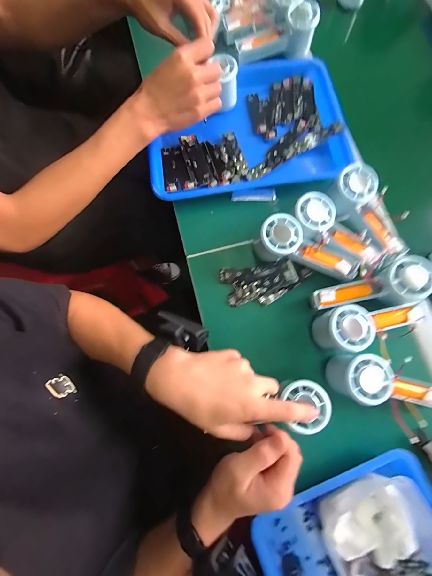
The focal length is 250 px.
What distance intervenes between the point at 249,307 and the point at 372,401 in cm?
20.5

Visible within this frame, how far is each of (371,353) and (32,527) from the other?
1.186 ft

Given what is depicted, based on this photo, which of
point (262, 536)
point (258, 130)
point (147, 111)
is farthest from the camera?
point (258, 130)

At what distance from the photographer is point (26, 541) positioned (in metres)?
0.18

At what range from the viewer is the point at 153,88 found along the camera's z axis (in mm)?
337

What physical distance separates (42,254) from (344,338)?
52.7 cm

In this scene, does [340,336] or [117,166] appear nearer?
[340,336]

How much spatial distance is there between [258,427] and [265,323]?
0.16 meters

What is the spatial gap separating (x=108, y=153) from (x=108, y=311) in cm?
21.9

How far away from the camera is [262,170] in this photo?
0.43 metres

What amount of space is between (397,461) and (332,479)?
0.08 meters

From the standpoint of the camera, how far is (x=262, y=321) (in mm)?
408

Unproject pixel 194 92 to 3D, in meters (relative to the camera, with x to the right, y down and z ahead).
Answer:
(-0.030, -0.272, 0.347)

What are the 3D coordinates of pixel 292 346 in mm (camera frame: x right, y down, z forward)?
(116, 90, 380)

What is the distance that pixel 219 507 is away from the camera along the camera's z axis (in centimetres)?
27.2

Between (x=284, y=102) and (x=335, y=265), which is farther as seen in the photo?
(x=284, y=102)

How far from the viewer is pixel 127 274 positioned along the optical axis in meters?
0.74

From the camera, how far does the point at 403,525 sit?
11.32 inches

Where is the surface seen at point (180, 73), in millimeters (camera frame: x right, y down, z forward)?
(-47, -281, 327)

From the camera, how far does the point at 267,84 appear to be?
469mm

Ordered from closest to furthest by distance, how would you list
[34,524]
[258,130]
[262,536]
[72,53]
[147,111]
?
1. [34,524]
2. [262,536]
3. [147,111]
4. [258,130]
5. [72,53]

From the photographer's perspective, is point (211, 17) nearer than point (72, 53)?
Yes

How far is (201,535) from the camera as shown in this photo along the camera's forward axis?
277mm
